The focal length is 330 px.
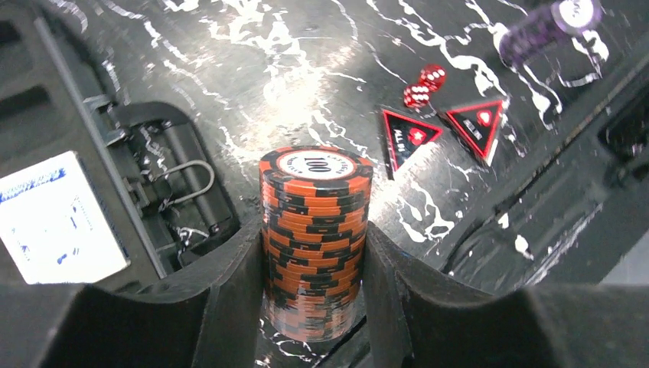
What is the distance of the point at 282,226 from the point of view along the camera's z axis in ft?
0.34

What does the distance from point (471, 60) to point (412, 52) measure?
0.06m

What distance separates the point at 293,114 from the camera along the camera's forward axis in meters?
0.30

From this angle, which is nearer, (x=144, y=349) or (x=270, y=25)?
(x=144, y=349)

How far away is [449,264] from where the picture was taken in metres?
0.32

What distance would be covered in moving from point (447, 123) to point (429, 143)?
0.086 feet

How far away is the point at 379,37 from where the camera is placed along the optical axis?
1.000ft

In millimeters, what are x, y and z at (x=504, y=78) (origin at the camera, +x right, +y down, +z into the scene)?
(179, -104, 315)

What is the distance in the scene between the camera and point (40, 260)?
0.751ft

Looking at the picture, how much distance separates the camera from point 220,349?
77 mm

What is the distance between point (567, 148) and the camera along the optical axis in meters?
0.33

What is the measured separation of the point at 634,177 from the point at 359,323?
308mm

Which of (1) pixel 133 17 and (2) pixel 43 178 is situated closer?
(2) pixel 43 178

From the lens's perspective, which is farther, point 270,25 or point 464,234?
point 464,234

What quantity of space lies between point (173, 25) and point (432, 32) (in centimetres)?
23.6

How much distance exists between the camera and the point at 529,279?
0.32 m

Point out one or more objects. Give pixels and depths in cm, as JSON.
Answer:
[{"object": "blue-and-white deck", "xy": [53, 218], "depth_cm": 22.9}]

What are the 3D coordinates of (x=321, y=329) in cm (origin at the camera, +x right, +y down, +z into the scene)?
(0.1, 5.2, 12.1)
